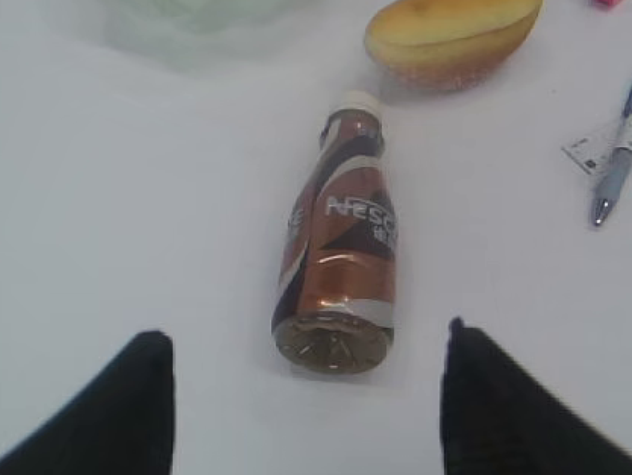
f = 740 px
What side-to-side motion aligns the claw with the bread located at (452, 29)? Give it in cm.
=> right by 9.0cm
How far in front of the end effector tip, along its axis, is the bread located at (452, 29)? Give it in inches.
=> 13.7in
